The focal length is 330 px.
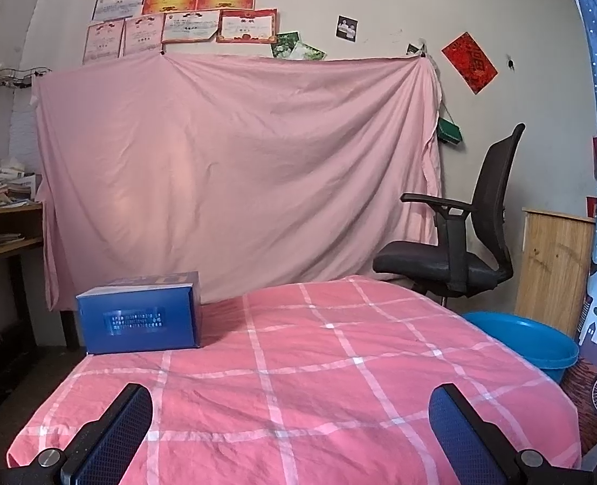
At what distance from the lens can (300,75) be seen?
136.6 centimetres

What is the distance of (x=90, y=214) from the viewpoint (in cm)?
121.3

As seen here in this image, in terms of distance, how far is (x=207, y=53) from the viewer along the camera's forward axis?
1.28 metres

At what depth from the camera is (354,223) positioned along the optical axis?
4.827 ft

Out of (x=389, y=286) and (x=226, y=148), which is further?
(x=226, y=148)

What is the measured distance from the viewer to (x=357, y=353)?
0.36m

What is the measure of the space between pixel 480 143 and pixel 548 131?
2.415 ft

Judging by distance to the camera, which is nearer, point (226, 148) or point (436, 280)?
point (436, 280)

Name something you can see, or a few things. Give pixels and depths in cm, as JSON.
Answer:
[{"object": "tabletop", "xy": [285, 414], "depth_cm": 25.0}, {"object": "blue box", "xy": [139, 314], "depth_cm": 33.8}]

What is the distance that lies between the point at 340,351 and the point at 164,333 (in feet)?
0.67

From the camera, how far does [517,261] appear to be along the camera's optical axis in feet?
5.65

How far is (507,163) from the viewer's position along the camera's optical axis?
0.83 metres

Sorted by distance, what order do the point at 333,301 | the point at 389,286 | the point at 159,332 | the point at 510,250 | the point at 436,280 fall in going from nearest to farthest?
the point at 159,332
the point at 333,301
the point at 389,286
the point at 436,280
the point at 510,250

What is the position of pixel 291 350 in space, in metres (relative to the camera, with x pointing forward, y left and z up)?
(0.364, 0.008, -0.123)

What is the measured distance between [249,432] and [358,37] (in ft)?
5.64

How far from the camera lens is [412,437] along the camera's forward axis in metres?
0.22

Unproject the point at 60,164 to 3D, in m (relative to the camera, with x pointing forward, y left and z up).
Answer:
(1.137, 1.016, 0.382)

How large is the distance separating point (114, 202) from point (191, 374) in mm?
1192
